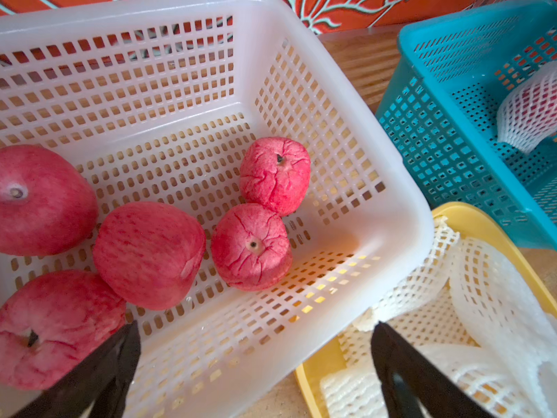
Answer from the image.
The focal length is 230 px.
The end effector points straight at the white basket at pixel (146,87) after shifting 10.7 cm to the left and 7.8 cm up.
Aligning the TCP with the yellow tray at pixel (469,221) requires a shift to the right.
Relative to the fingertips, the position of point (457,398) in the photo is lower.
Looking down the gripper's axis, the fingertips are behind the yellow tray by 14.0 cm.
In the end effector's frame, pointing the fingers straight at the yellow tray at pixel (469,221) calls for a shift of 21.5 cm to the right and 3.5 cm down.
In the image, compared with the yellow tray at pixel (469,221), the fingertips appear lower.
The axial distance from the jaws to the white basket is 18.9 cm.
